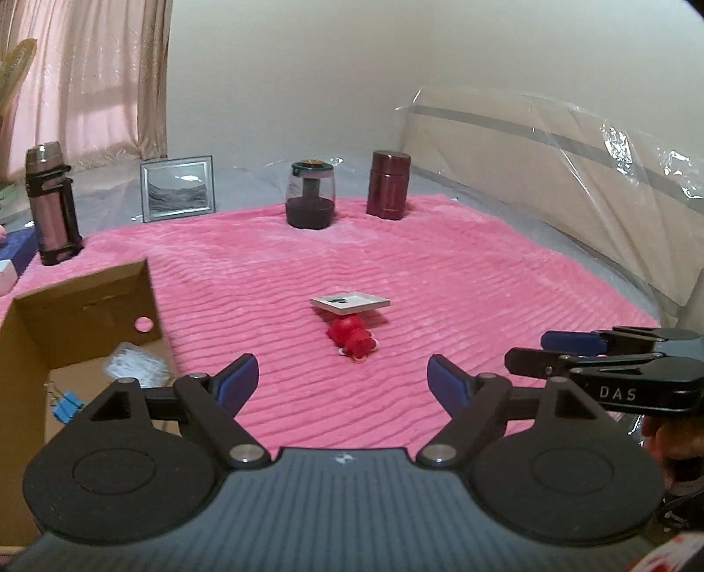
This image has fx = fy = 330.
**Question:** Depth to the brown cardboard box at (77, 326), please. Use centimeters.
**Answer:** I'd say 32.3 cm.

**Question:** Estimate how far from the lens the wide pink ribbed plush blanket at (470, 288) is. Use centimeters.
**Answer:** That's 60.8 cm.

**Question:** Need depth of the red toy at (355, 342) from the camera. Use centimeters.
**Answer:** It's 41.4 cm away.

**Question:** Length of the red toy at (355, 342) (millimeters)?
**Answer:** close to 65 mm

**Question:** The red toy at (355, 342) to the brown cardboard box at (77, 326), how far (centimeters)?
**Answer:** I get 37.6 cm.

